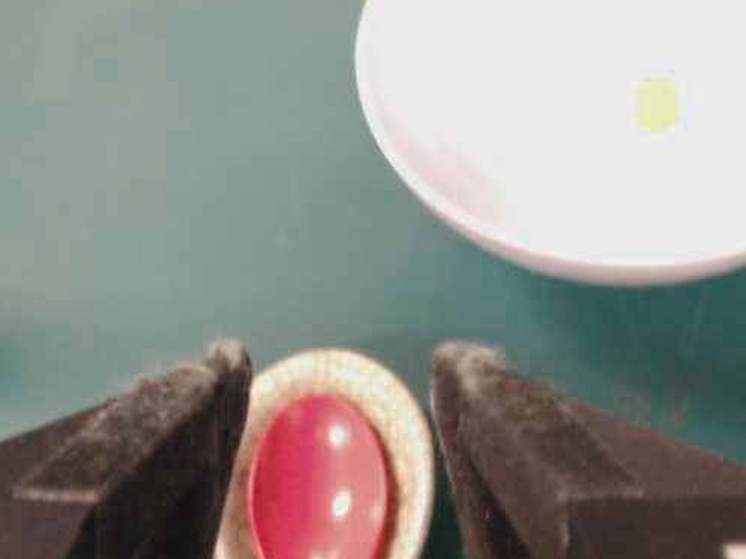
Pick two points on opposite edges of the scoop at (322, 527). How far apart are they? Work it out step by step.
True span ≈ 3.7 cm
Endpoints: (253, 527), (383, 527)
Span in pixels = 383 - 253 = 130 px
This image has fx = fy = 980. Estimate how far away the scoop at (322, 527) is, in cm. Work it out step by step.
Distance = focal length · true span / span in pixels = 980 · 3.7 / 130 = 27.9 cm
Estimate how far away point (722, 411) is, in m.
0.289
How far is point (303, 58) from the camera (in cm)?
38.7
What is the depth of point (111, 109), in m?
0.393
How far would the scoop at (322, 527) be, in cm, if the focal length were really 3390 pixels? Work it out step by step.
Distance = focal length · true span / span in pixels = 3390 · 3.7 / 130 = 96.5 cm
